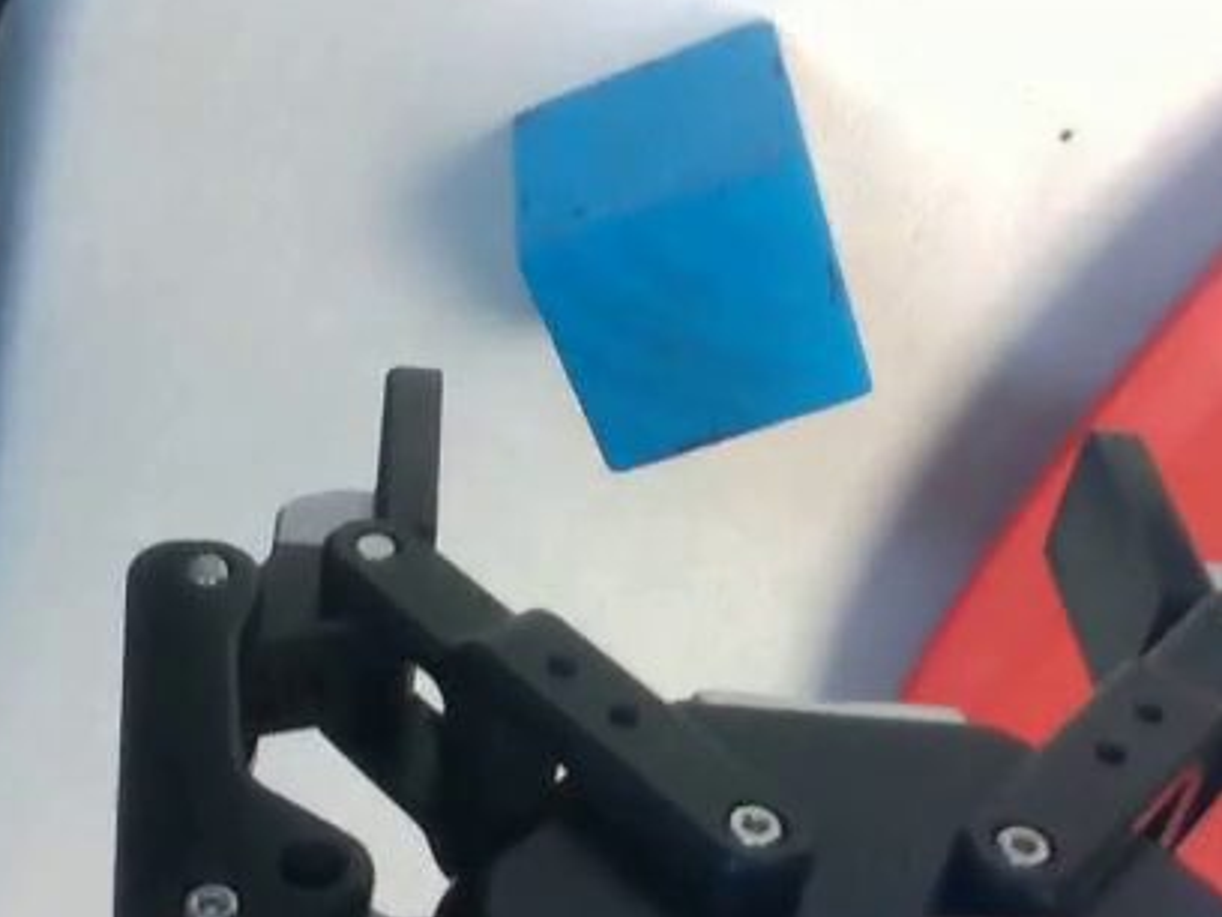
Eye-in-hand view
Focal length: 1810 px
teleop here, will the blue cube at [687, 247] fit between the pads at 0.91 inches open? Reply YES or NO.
NO
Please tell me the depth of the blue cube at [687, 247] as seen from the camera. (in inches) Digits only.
11.8
